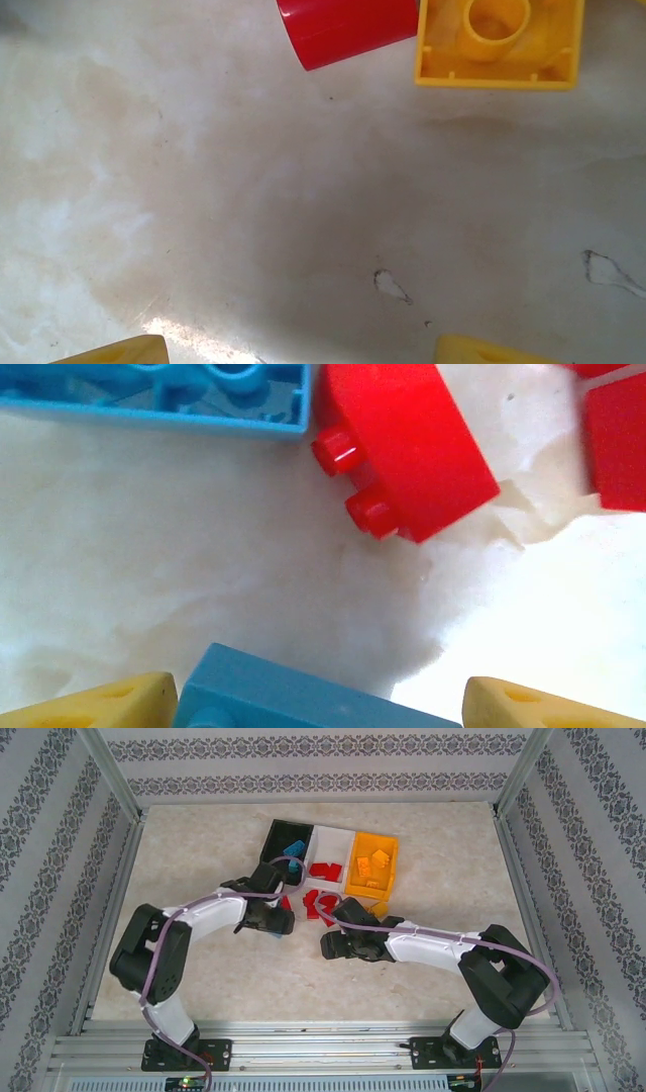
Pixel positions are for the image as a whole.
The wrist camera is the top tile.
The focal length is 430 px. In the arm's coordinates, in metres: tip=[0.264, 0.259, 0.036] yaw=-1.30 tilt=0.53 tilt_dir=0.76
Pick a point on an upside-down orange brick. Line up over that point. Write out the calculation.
Upside-down orange brick: pixel (500, 6)
Spot straight below the gripper: (327, 322)
Error right in the picture: about 0.043 m
Error up in the picture: about 0.076 m
Picture right, in the arm's axes = (cos(yaw), sin(yaw)) = (cos(-1.30), sin(-1.30)) = (0.267, -0.964)
Picture up, in the arm's axes = (-sin(yaw), cos(yaw)) = (0.964, 0.267)
Move = error right * picture right + error up * picture up = 0.043 * (0.267, -0.964) + 0.076 * (0.964, 0.267) = (0.085, -0.021) m
Goal = tip + move = (0.264, 0.259) + (0.085, -0.021) = (0.349, 0.238) m
Length of the move = sqrt(0.085^2 + (-0.021)^2) = 0.088 m
Lined up before the move (within 0.02 m)? 0.088 >= 0.02, so no
